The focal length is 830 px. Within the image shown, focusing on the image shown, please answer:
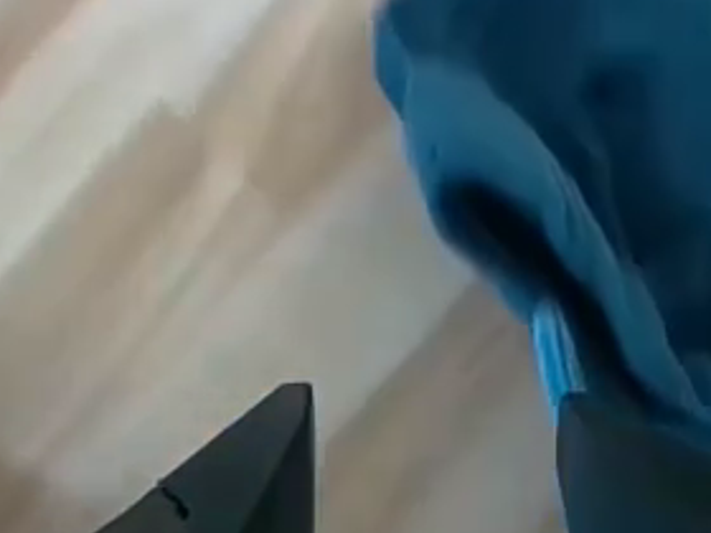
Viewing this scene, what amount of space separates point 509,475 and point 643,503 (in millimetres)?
172

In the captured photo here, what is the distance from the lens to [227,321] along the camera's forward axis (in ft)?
0.726

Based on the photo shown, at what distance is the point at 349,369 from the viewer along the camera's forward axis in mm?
229

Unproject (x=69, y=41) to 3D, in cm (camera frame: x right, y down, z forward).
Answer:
(-7.0, -5.5, 20.3)

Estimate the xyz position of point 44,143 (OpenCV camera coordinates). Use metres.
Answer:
(-0.077, -0.031, 0.206)

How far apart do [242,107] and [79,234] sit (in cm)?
5.3

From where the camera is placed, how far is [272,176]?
217 millimetres

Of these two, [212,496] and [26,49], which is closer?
[212,496]

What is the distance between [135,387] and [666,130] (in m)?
0.152

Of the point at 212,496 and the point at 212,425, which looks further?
the point at 212,425

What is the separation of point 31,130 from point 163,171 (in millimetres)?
33

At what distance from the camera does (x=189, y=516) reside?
0.069 m

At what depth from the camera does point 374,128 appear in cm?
21.9

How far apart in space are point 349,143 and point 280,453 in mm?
145

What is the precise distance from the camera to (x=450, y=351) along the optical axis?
0.767 ft

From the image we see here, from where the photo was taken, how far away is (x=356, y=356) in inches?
9.03

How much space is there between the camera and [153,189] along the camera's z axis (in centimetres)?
21.2

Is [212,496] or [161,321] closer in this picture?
[212,496]

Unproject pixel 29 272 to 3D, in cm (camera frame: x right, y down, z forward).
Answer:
(-8.3, 0.2, 21.1)

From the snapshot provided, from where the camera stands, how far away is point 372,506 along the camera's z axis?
0.239 metres

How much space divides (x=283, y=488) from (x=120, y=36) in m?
0.157
